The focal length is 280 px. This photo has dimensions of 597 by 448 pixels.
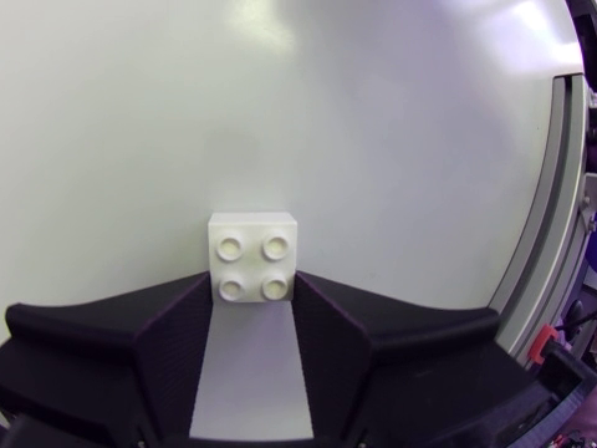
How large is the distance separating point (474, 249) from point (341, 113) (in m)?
0.116

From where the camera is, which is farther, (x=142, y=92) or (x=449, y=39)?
(x=449, y=39)

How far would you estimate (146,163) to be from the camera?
0.102m

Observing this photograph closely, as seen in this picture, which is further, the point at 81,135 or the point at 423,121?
the point at 423,121

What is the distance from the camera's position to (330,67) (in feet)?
0.360

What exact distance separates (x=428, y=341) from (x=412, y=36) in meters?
0.140

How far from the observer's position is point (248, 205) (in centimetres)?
11.5

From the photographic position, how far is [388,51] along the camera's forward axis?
0.372 feet

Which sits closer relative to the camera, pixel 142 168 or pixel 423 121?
pixel 142 168

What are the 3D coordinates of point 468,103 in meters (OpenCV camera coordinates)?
(0.100, -0.064, 0.129)

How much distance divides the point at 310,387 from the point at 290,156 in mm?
88

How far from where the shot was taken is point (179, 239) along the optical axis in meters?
0.112

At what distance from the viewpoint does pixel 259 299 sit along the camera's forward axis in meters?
0.105

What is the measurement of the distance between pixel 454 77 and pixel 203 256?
0.160 m

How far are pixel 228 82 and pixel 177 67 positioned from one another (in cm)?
2.3

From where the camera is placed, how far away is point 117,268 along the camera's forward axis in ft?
0.354

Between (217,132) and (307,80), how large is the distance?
1.75 inches

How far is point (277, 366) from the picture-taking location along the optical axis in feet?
0.448

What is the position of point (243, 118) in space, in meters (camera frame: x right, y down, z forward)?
(-0.022, -0.042, 0.107)

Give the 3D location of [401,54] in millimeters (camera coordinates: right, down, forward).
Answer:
(54, -81, 115)

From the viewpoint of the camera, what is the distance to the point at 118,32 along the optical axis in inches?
3.33
